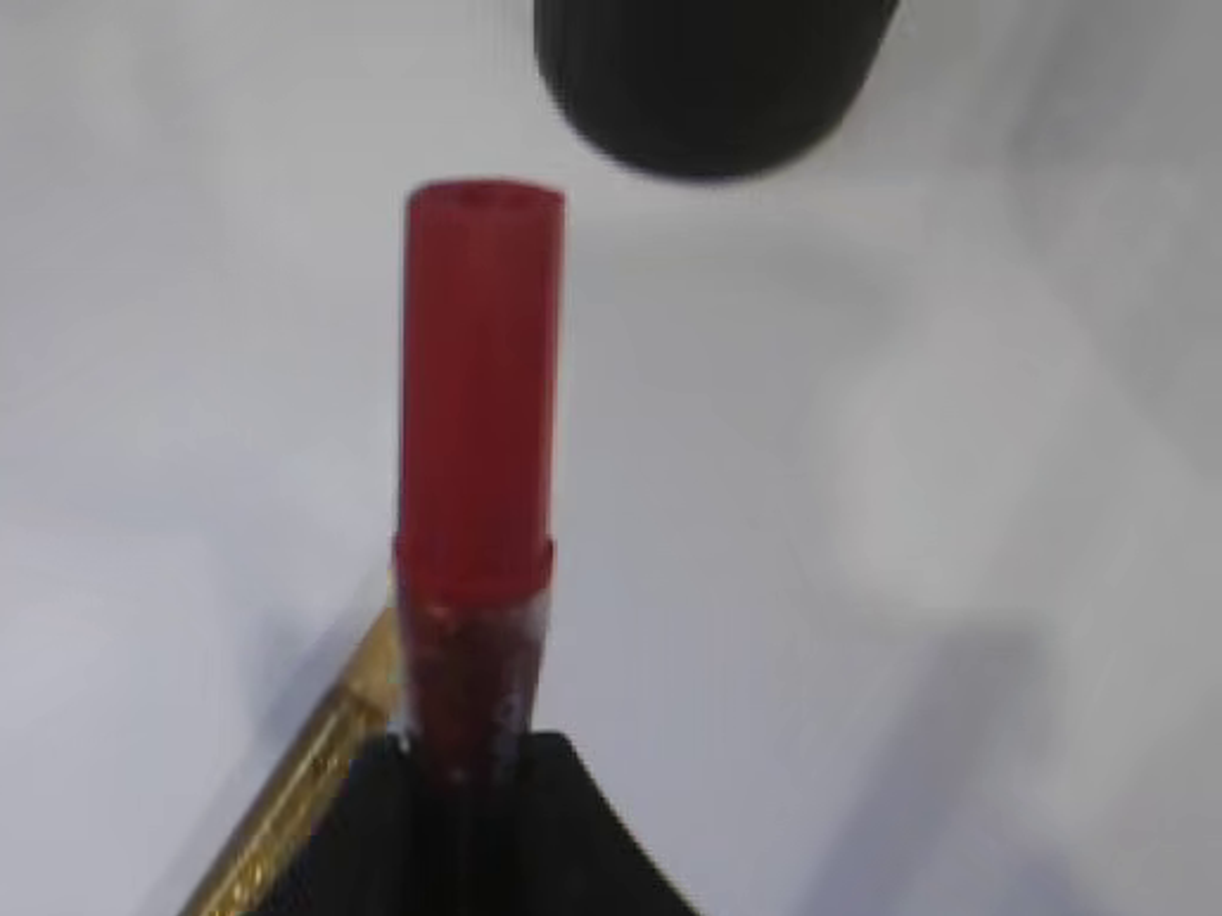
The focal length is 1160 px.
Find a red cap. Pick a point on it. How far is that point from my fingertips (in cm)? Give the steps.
Where the fingertips would meet: at (456, 768), depth ≈ 12.1 cm
Red cap: at (487, 238), depth ≈ 8.5 cm
Ahead = object depth - fingertip depth = 8.5 - 12.1 = -3.6 cm
Right of the fingertips ≈ 0.3 cm
Down from the fingertips ≈ -4.6 cm
Distance = √(ahead² + right² + down²) = √((-3.6)² + 0.3² + (-4.6)²) = 5.8 cm
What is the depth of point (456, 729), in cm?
10.1
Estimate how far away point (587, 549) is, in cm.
24.7
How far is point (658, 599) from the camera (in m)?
0.244
